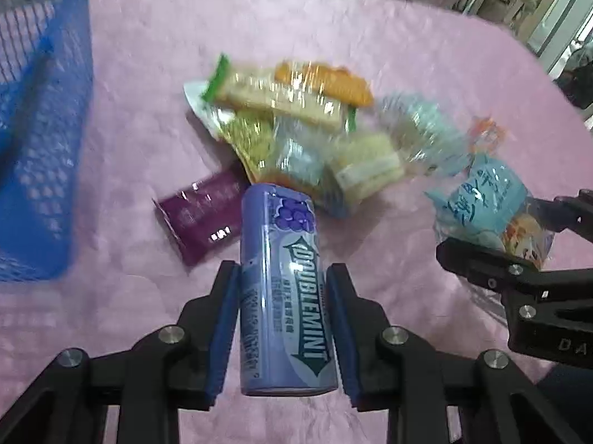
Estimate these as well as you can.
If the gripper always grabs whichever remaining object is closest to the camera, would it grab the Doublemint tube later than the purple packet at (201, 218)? no
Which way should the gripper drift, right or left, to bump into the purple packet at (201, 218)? left
